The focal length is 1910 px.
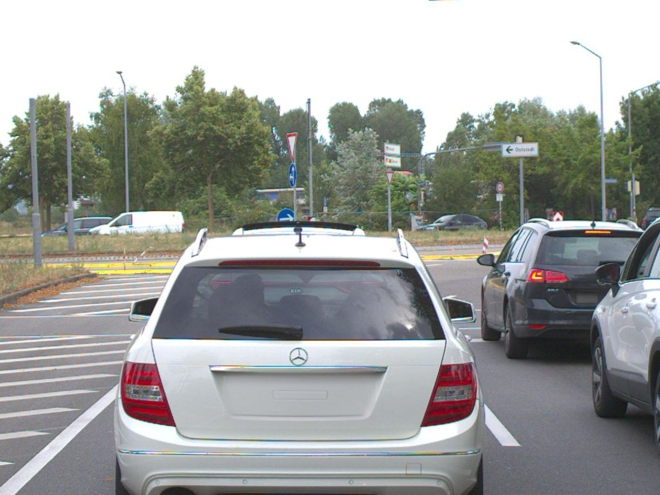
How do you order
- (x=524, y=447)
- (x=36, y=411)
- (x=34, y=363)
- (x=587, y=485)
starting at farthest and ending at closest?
(x=34, y=363) → (x=36, y=411) → (x=524, y=447) → (x=587, y=485)

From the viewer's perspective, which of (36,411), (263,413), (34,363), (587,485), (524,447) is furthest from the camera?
(34,363)

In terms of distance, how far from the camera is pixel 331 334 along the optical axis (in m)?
8.35

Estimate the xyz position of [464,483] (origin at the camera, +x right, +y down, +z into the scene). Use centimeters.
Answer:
(58, 102, 830)

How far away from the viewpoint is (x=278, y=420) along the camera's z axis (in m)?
8.30

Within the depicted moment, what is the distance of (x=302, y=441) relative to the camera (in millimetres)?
8268

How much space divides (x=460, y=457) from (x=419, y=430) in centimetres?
21

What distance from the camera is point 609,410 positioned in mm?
14700

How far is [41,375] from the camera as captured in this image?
1814 centimetres

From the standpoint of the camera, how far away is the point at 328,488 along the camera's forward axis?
27.0 feet

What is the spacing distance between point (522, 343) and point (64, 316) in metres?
8.99

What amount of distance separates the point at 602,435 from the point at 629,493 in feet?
8.75

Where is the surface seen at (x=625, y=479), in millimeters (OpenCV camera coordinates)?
(1736, 1356, 11200)

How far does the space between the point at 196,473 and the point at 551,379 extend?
990 centimetres

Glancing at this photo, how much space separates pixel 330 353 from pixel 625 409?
6329mm

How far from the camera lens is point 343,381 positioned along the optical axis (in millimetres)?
8283

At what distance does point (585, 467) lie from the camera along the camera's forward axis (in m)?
11.8

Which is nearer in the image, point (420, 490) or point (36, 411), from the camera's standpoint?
point (420, 490)

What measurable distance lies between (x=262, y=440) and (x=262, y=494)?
23 cm

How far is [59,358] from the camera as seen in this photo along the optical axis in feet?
65.6

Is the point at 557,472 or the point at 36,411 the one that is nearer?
the point at 557,472

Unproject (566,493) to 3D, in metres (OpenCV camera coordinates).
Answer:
(1.33, 1.37, 10.75)

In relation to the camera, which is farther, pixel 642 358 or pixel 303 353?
pixel 642 358
